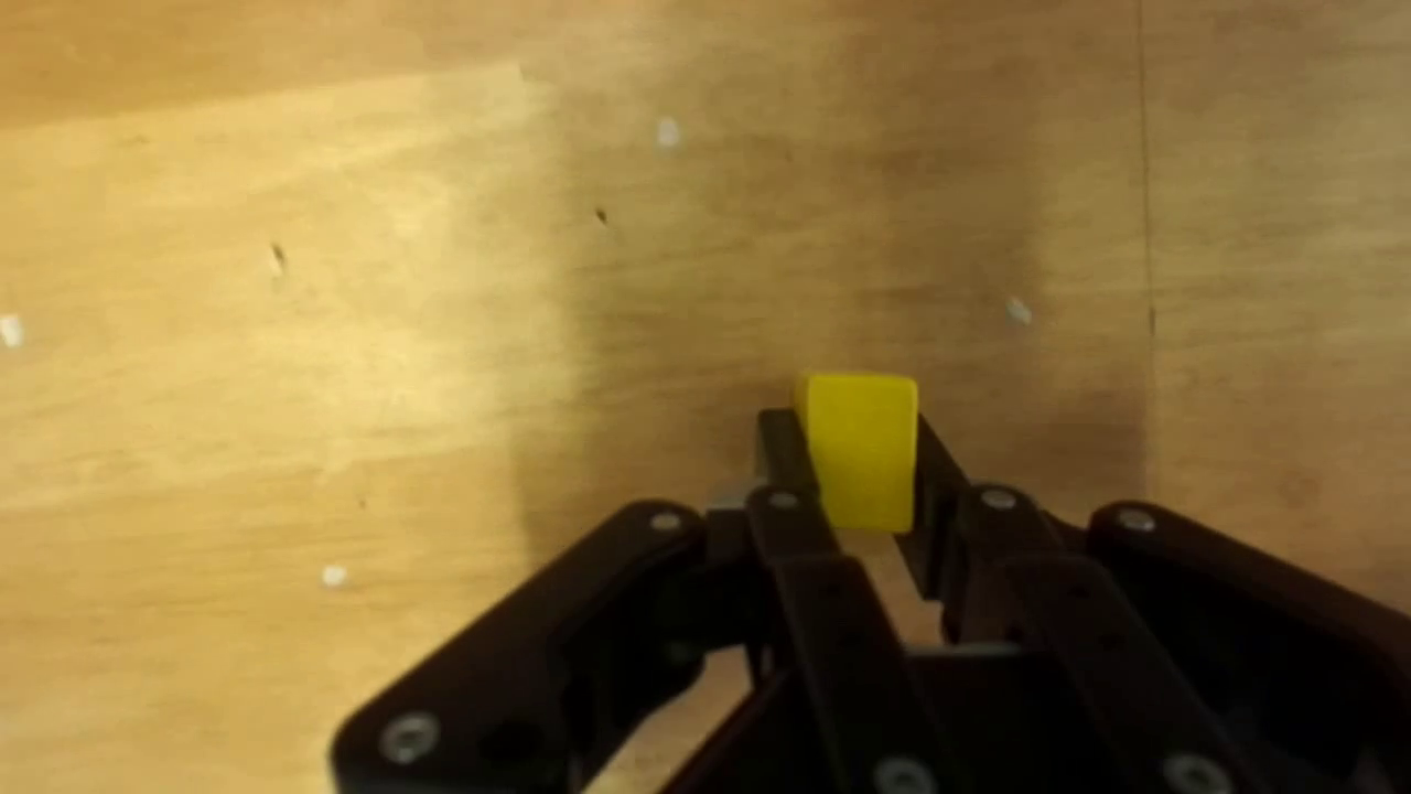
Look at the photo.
<question>What length does the yellow block have?</question>
<answer>2.8 cm</answer>
<question>Width across the yellow block, please.</question>
<answer>1.9 cm</answer>
<question>Report the depth value at the yellow block.</question>
<answer>14.9 cm</answer>
